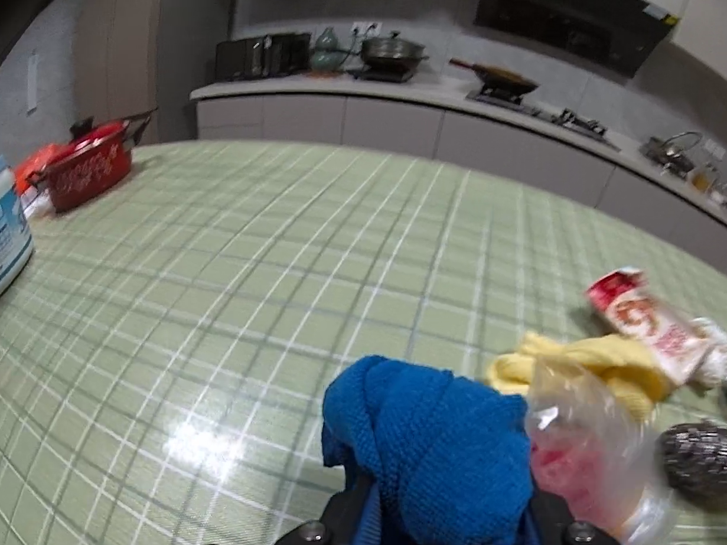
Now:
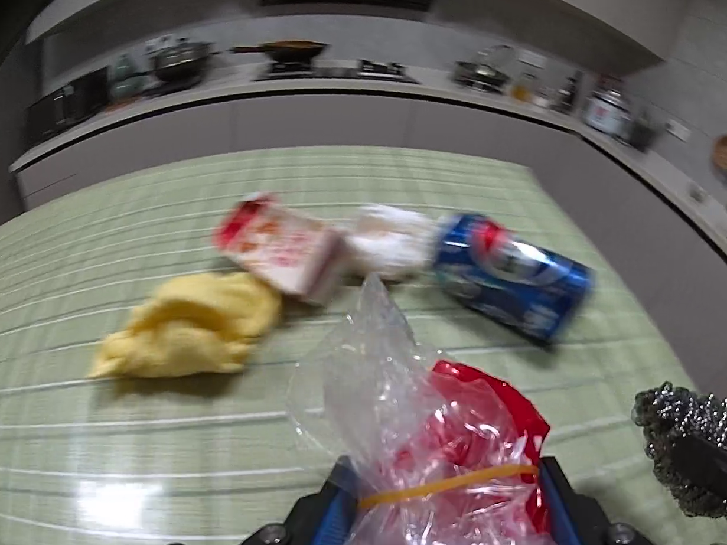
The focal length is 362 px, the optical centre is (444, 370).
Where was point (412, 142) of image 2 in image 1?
[601, 206]
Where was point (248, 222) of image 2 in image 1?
[623, 294]
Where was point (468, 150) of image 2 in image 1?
[648, 228]
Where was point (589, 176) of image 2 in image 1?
out of view
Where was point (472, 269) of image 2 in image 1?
out of view
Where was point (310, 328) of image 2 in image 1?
[664, 410]
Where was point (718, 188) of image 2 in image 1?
out of view
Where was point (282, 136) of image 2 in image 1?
[483, 161]
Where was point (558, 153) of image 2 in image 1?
[724, 252]
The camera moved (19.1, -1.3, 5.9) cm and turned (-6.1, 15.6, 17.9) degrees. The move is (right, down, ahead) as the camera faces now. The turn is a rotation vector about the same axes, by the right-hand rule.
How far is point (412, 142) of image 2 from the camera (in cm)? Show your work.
In image 1: (601, 206)
Lens distortion: too large to triangulate
Estimated depth ≈ 143.0 cm
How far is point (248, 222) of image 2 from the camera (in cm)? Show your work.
In image 1: (623, 294)
Lens distortion: too large to triangulate
Estimated depth ≈ 23.4 cm
